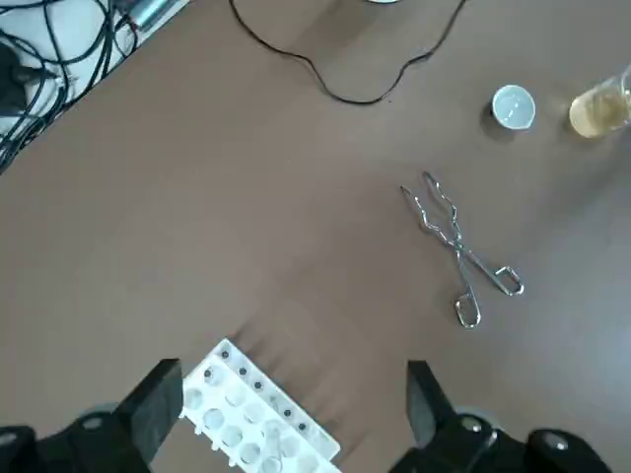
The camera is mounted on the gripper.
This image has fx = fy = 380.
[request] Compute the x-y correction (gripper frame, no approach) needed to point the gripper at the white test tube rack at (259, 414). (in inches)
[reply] Move 2.4 inches left and 6.9 inches down.
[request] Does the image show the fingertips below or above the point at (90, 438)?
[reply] The fingertips appear above the point at (90, 438) in the image.
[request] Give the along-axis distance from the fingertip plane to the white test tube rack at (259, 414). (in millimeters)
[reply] Around 250 millimeters forward.
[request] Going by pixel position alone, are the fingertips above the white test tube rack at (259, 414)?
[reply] Yes.
